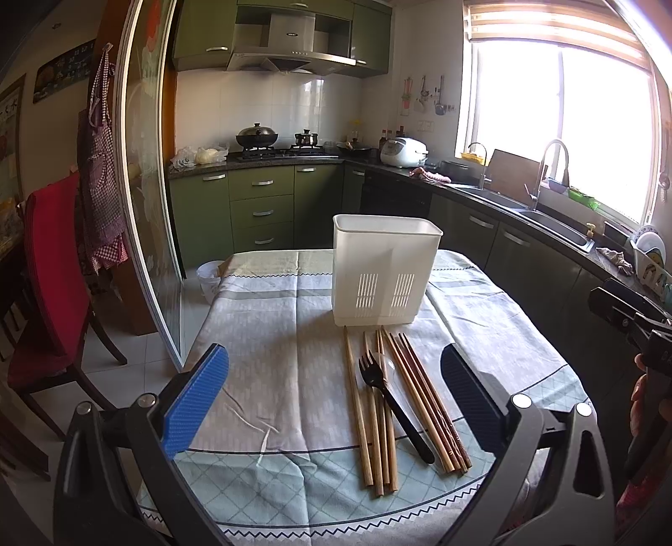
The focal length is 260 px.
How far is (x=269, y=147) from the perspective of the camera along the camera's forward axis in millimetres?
1747

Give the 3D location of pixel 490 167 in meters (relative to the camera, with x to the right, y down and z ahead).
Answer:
(0.971, -0.669, 1.292)

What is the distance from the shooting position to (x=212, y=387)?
0.300 ft

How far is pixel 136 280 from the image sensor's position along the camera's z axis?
103.5cm

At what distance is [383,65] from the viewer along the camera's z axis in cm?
165.7

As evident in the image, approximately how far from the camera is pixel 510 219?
83.0 centimetres

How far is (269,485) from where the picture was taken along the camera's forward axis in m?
0.180

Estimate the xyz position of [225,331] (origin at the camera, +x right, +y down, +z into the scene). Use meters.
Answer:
(-0.163, 0.084, 0.360)

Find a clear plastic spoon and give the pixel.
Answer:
(387,365)

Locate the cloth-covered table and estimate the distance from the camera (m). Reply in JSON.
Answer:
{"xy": [269, 378], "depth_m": 0.298}

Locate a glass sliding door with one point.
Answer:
[147,176]

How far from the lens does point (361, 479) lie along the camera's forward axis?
0.635ft

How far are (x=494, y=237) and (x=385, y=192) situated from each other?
758 mm

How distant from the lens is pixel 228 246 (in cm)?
175.1

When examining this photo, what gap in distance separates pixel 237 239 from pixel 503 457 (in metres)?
1.891

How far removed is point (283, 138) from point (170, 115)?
1013mm

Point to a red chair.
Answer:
(46, 285)

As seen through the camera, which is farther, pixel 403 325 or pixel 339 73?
pixel 339 73

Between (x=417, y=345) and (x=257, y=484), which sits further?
(x=417, y=345)

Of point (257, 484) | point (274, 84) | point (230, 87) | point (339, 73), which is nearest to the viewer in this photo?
point (257, 484)

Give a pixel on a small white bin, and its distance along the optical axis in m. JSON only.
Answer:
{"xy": [208, 279], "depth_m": 1.413}

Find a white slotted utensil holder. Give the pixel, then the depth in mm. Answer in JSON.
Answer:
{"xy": [384, 273], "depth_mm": 342}

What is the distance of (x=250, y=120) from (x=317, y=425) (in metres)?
2.237
